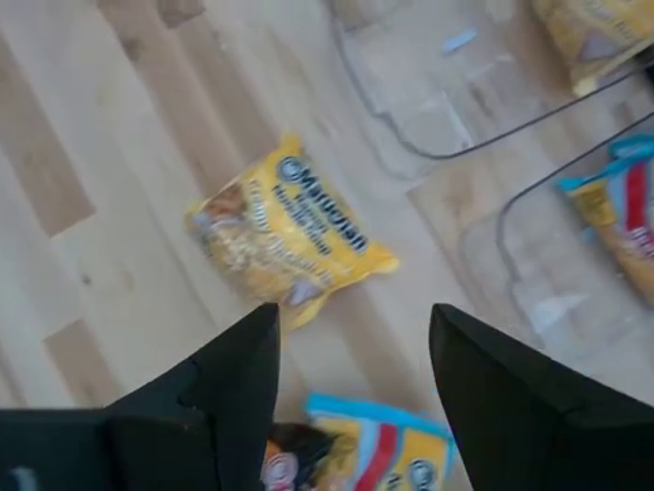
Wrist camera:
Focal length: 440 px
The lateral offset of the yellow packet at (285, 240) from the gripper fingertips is four centimetres to the left.
